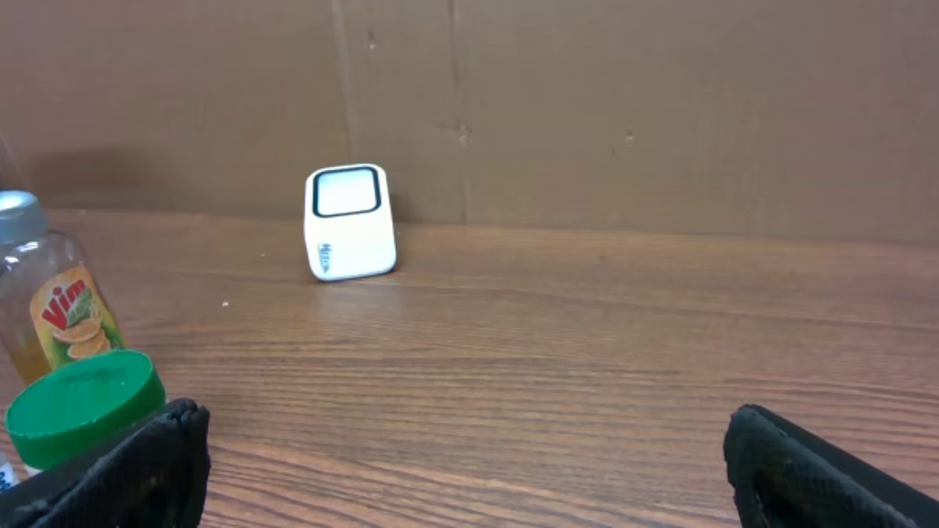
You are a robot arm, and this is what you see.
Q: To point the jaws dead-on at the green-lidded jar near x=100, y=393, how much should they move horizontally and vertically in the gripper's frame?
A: Left by 200 millimeters, then down by 114 millimeters
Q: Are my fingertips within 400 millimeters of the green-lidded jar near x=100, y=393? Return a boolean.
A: True
